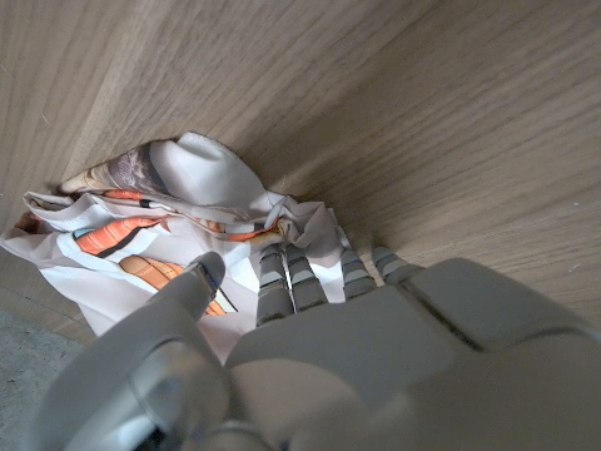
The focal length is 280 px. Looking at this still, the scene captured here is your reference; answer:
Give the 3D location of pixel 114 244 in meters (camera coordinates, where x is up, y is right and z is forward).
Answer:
(-0.013, -0.135, 0.188)

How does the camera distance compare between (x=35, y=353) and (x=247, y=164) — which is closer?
(x=247, y=164)

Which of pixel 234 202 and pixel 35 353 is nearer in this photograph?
pixel 234 202

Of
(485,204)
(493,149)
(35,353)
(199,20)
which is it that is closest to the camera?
(199,20)

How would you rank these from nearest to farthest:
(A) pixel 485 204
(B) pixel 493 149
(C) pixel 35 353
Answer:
1. (B) pixel 493 149
2. (A) pixel 485 204
3. (C) pixel 35 353

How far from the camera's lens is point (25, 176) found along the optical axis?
20.7cm

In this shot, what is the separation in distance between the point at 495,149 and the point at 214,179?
0.477 feet

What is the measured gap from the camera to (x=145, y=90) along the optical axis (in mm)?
143

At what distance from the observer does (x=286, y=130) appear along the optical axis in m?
0.150

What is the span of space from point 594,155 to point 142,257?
10.39 inches

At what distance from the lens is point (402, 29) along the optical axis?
115 mm

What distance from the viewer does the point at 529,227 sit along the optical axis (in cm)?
17.4

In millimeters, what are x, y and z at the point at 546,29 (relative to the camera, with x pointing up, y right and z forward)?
(64, 86, 111)

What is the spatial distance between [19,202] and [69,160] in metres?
0.110

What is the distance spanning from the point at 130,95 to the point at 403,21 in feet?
0.448

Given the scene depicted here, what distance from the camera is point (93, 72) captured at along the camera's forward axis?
0.139m

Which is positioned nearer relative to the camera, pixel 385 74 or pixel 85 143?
pixel 385 74

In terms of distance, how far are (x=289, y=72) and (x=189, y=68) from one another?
0.162 ft

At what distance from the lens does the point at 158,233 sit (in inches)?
7.32

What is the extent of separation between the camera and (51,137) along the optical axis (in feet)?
0.571

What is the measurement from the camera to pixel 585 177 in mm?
149

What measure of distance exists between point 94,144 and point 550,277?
0.309 metres

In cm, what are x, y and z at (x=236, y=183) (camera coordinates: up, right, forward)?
(2.3, -4.0, 16.6)
